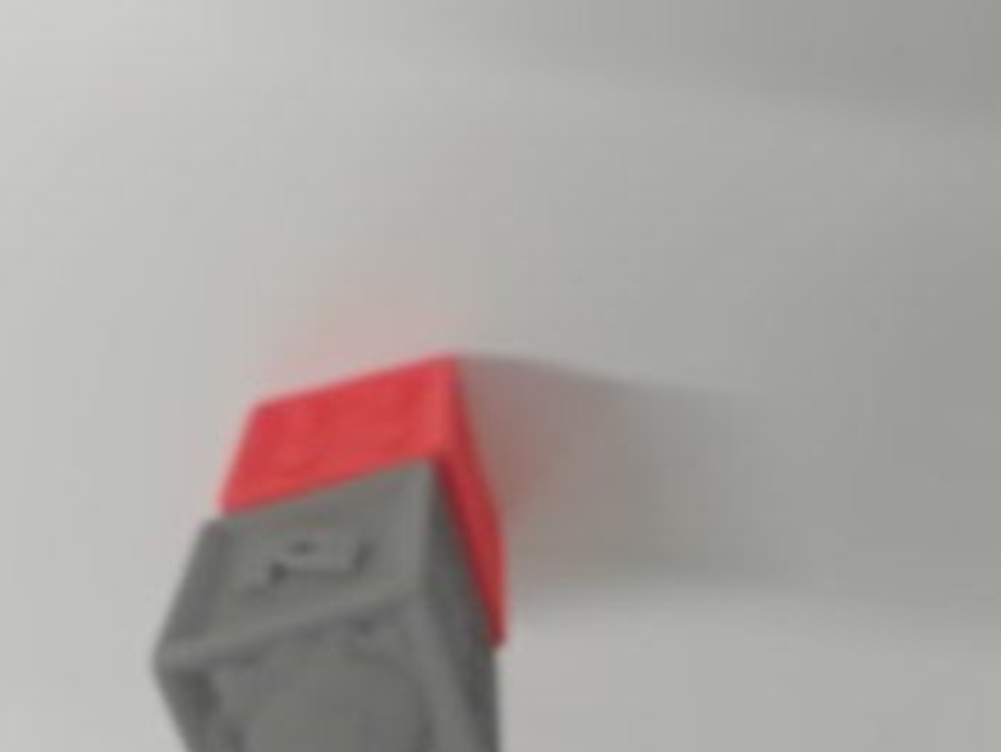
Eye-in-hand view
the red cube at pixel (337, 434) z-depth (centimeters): 34
